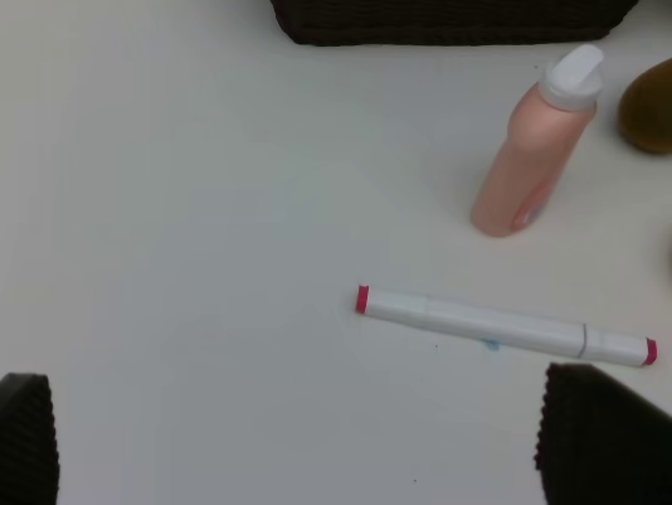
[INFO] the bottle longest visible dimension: 12.4 centimetres
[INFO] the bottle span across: 3.8 centimetres
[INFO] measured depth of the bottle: 38.7 centimetres
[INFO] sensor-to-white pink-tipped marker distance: 41.6 centimetres
